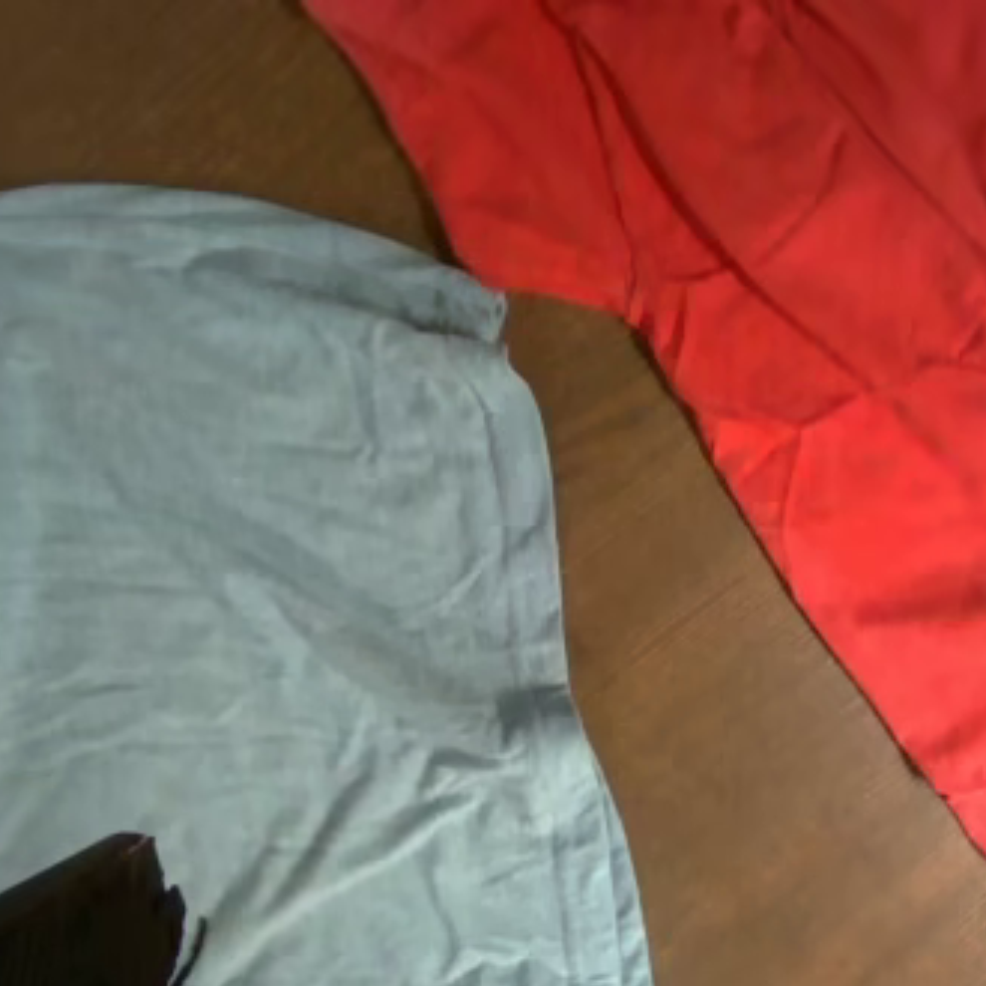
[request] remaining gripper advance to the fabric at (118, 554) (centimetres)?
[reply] 26.2 cm
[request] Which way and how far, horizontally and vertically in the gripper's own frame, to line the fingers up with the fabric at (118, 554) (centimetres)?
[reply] 19.3 cm left and 9.0 cm down
